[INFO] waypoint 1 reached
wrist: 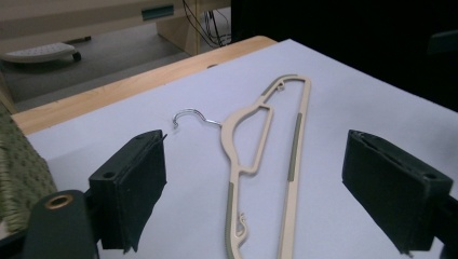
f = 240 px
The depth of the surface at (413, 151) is 36.5 centimetres.
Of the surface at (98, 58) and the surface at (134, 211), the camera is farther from the surface at (98, 58).
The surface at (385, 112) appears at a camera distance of 43.5 centimetres.
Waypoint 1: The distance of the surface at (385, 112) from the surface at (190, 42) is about 156.2 centimetres.
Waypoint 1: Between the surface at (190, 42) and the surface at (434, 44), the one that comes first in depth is the surface at (434, 44).
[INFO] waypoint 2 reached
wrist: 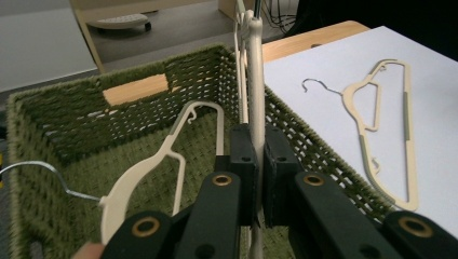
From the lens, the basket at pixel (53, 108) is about 27.1 centimetres away.
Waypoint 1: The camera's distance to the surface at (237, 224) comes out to 26.8 centimetres.
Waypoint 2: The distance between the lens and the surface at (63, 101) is 27.1 centimetres.
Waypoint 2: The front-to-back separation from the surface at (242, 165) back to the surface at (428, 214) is 23.5 centimetres.
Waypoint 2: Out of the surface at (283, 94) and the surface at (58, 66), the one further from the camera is the surface at (58, 66).
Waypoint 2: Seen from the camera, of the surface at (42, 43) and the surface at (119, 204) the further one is the surface at (42, 43).
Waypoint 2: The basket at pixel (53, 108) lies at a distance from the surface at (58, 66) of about 118.8 centimetres.
